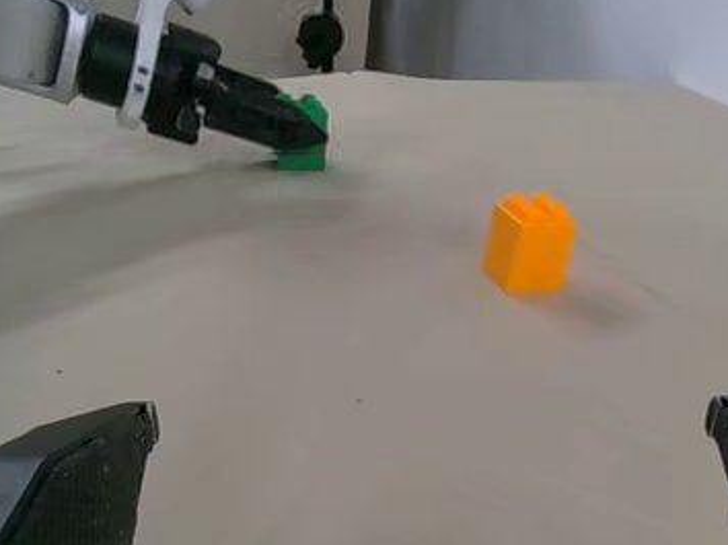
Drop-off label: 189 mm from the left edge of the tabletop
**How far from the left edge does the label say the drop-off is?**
189 mm

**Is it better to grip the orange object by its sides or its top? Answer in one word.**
Sides

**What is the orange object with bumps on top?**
It is a plastic toy building block.

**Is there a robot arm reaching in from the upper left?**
Yes, there is.

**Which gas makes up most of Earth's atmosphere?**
Nitrogen

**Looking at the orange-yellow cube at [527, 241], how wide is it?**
~4.3 centimeters

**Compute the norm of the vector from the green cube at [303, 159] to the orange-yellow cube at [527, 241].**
~19.1 centimeters

